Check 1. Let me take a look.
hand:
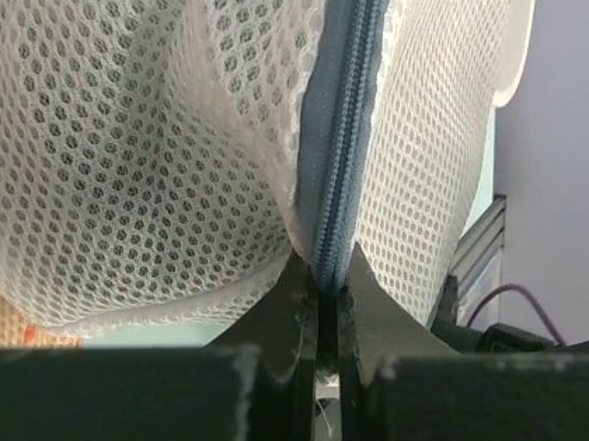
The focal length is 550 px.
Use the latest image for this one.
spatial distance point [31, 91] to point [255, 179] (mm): 52
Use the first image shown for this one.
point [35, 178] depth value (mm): 133
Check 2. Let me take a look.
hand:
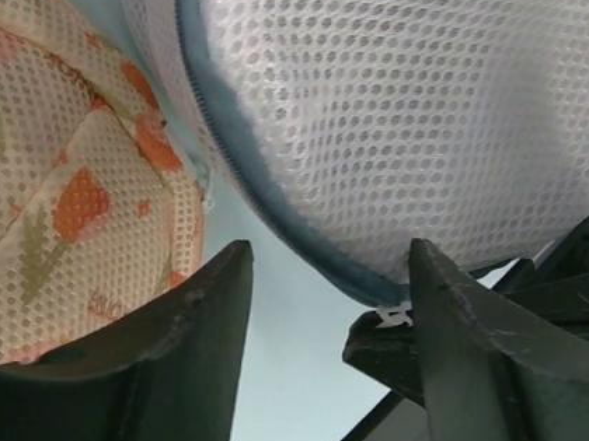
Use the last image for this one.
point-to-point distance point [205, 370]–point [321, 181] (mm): 57
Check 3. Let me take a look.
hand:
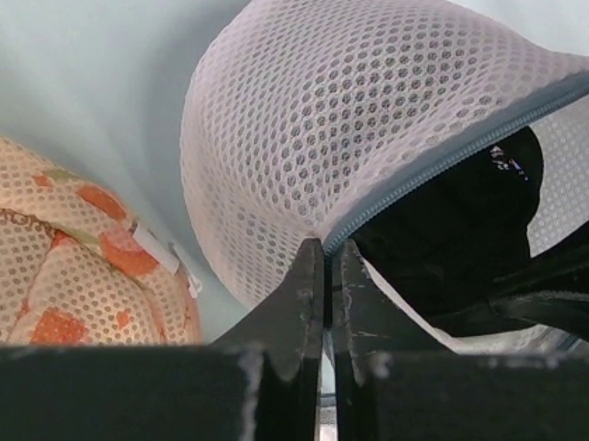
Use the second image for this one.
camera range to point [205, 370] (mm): 97
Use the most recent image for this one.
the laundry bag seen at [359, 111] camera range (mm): 156
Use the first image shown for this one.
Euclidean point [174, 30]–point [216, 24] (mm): 14
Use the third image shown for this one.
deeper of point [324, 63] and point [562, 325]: point [562, 325]
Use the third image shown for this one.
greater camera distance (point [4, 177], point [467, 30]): point [4, 177]
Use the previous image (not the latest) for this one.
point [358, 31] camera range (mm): 129
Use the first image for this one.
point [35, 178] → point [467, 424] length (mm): 125
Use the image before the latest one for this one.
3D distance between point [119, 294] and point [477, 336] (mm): 134
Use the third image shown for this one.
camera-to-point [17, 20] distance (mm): 212
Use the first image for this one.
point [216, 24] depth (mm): 106
